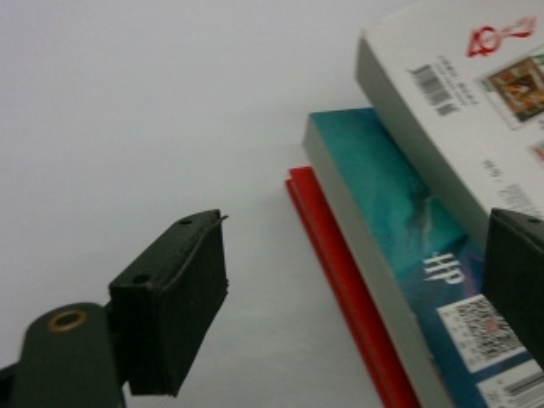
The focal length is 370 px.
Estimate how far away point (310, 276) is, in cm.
16.7
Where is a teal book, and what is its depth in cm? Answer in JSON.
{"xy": [391, 204], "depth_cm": 13.8}
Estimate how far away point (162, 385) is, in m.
0.066
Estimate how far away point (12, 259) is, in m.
0.147
